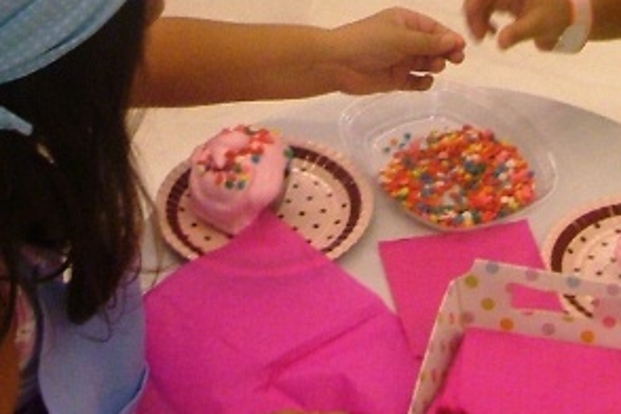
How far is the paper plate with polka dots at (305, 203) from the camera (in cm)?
119.4
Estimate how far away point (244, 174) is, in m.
1.172
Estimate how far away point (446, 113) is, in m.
1.245
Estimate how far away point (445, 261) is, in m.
1.143
